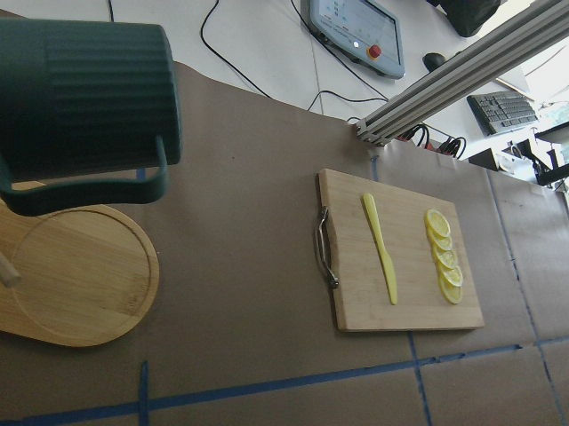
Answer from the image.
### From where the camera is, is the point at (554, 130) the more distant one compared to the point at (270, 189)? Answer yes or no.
yes

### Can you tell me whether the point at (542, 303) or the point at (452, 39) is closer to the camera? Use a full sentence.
For the point at (542, 303) versus the point at (452, 39), closer to the camera is the point at (542, 303).

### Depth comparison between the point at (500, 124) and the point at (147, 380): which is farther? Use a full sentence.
In terms of distance to the camera, between the point at (500, 124) and the point at (147, 380) the larger belongs to the point at (500, 124).

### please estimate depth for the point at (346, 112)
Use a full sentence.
Relative to the camera, the point at (346, 112) sits at a depth of 90.1 cm.

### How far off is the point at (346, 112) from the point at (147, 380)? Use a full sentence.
Between the point at (147, 380) and the point at (346, 112), the distance is 68.7 cm.

